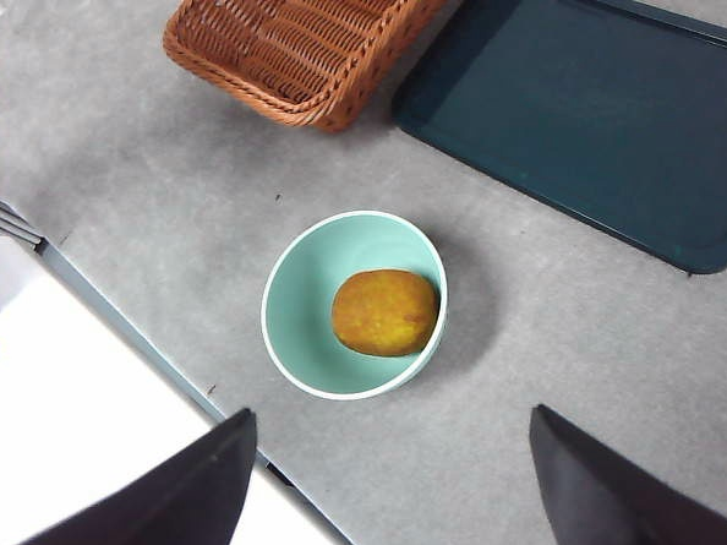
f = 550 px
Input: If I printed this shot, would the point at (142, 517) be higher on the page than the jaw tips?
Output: no
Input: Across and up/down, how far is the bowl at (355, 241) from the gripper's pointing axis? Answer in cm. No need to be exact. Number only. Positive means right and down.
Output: [-3, +3]
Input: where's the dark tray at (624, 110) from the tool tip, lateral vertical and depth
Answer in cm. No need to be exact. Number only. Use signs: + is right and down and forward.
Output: [+16, -5, +29]
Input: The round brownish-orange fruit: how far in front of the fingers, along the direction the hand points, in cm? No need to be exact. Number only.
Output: 20
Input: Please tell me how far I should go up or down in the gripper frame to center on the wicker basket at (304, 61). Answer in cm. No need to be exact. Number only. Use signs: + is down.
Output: -8
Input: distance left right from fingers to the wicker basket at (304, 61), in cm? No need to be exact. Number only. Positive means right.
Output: -7
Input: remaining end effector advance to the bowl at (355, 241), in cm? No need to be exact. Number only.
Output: 26
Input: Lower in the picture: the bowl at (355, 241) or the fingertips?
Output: the fingertips
